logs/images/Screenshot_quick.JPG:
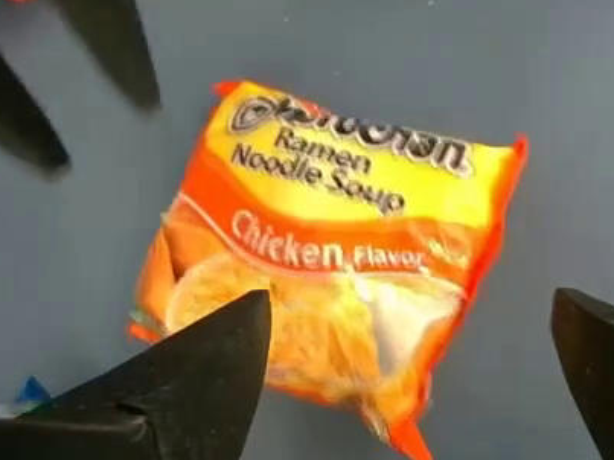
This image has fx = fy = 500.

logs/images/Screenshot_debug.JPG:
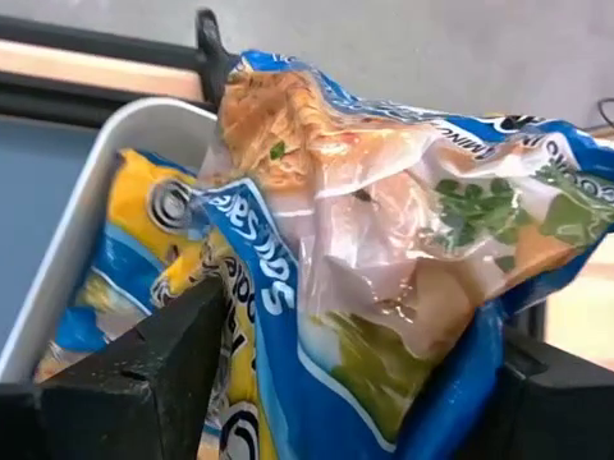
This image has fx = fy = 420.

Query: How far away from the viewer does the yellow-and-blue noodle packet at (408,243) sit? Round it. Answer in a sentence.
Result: In this image, the depth of the yellow-and-blue noodle packet at (408,243) is roughly 3 in.
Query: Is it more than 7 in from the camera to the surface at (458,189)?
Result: no
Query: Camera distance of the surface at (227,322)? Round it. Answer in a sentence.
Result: The surface at (227,322) lies at roughly 4 in from the camera.
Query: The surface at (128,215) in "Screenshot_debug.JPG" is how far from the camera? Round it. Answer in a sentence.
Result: The camera sees the surface at (128,215) in "Screenshot_debug.JPG" at a depth of 6 in.
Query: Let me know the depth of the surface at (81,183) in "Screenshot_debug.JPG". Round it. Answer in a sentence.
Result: The z-distance from the camera to the surface at (81,183) in "Screenshot_debug.JPG" is 6 in.
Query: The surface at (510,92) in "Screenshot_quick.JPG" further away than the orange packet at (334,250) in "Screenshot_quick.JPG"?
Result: yes
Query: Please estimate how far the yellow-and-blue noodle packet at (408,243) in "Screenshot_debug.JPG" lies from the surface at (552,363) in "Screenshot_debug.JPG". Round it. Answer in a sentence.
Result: The actual distance between the yellow-and-blue noodle packet at (408,243) in "Screenshot_debug.JPG" and the surface at (552,363) in "Screenshot_debug.JPG" is close to 1 in.
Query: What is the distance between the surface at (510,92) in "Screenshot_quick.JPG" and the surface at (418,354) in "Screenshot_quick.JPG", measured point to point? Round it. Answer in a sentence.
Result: Measured point to point, the surface at (510,92) in "Screenshot_quick.JPG" and the surface at (418,354) in "Screenshot_quick.JPG" are 5 in apart.
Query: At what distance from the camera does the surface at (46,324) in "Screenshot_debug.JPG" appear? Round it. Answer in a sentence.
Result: The distance from the camera to the surface at (46,324) in "Screenshot_debug.JPG" is 6 in.
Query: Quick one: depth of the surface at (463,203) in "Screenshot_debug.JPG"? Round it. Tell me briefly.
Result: The depth of the surface at (463,203) in "Screenshot_debug.JPG" is 3 in.
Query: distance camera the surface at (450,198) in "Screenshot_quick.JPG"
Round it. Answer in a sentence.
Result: The z-distance from the camera to the surface at (450,198) in "Screenshot_quick.JPG" is 6 in.
